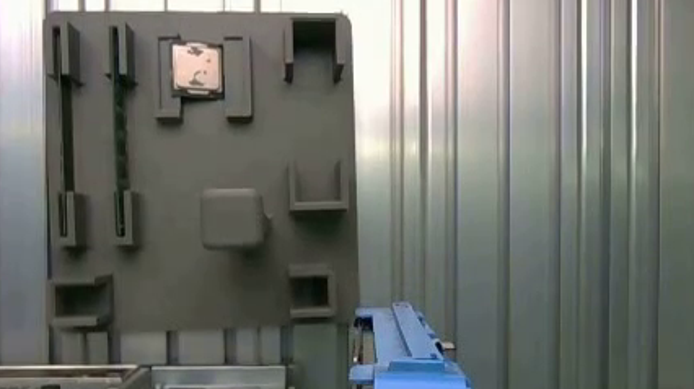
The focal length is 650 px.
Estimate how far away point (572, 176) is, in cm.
48.3
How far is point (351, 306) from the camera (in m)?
0.458
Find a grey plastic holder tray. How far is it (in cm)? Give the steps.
Pixel: (201, 127)
Edges: (198, 14), (204, 328)
Apparent size = √((204 - 198)² + (328 - 14)²) = 314 px
Real size ≈ 21.7 cm
Depth = focal length · real size / apparent size = 650 · 21.7 / 314 = 44.9 cm
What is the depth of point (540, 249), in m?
0.481
